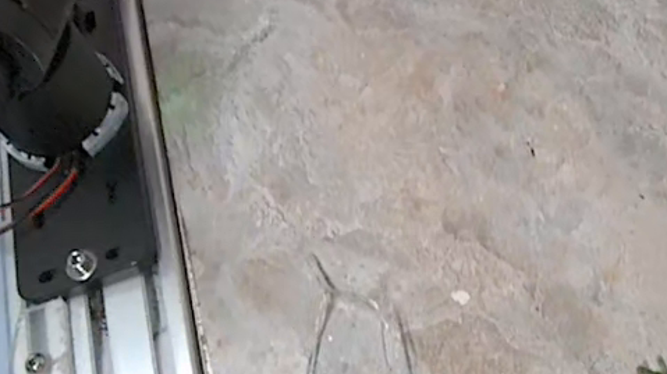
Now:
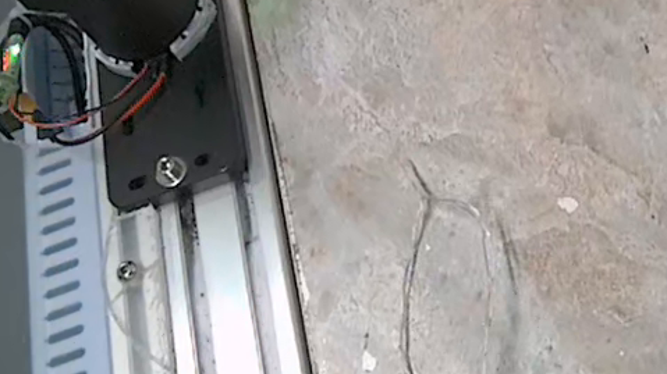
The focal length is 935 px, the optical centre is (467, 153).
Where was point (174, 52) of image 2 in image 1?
[86, 148]
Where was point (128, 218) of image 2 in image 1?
[37, 311]
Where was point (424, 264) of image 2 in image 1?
[326, 355]
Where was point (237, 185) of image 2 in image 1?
[146, 278]
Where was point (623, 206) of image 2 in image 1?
[510, 299]
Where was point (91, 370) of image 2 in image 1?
out of view
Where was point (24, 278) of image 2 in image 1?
out of view
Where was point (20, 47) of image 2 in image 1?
out of view
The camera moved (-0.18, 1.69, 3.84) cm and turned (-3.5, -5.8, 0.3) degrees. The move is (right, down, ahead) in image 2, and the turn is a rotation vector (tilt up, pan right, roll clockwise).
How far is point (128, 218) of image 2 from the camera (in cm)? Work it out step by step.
In image 1: (37, 311)
Lens distortion: small, but non-square pixels can throw off triangulation
Estimated depth ≈ 47.4 cm
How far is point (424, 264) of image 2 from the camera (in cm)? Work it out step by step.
In image 1: (326, 355)
Lens distortion: small, but non-square pixels can throw off triangulation
Estimated depth ≈ 43.3 cm
